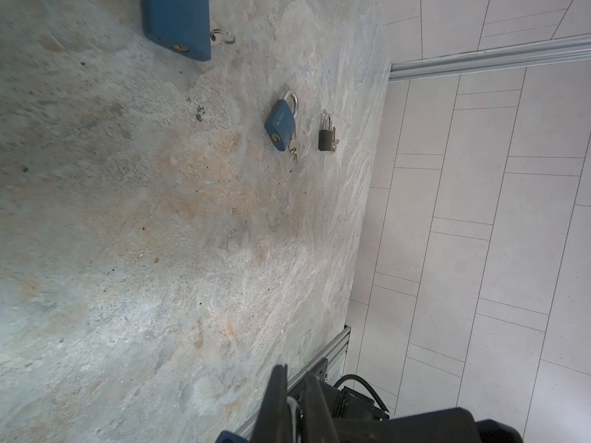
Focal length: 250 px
**Question:** Could you figure out which of the small black padlock at pixel (x=325, y=138) and the surface at (x=213, y=299) is farther away?
1: the small black padlock at pixel (x=325, y=138)
2: the surface at (x=213, y=299)
**Answer:** 1

**Question:** The small black padlock at pixel (x=325, y=138) is how far from the surface at (x=237, y=407)?
1: 36.5 cm
2: 112.3 cm
3: 20.8 cm
4: 64.0 cm
**Answer:** 1

**Question:** Can you tell if the surface at (x=120, y=251) is closer to the camera than the surface at (x=464, y=295)?
1: No
2: Yes
**Answer:** 2

**Question:** Which is farther out, the surface at (x=399, y=200) or the surface at (x=237, y=407)?
1: the surface at (x=237, y=407)
2: the surface at (x=399, y=200)
**Answer:** 2

